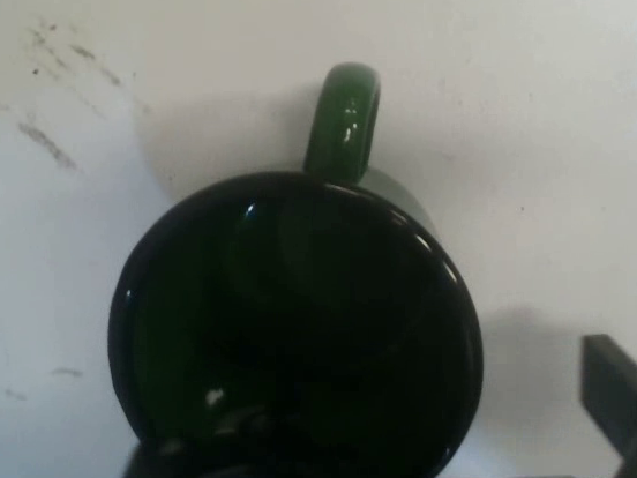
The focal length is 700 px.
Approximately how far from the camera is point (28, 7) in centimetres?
23.0

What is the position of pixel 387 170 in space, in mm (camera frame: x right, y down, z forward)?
(23, -23, 232)

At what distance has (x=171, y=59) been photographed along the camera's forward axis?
230 millimetres

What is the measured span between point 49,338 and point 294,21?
144 mm

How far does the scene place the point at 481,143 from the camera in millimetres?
228

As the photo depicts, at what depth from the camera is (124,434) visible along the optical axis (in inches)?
10.36

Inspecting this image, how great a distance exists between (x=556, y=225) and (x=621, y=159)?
28mm

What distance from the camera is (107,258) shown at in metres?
0.247

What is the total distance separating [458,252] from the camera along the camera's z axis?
23.6 centimetres

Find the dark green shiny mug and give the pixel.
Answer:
(295,322)

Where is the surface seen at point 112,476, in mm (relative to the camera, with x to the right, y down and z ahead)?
(-79, 91, 267)

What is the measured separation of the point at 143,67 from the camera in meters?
0.231

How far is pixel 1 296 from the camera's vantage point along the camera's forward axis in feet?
0.834

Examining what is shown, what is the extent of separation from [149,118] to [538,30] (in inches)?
5.03
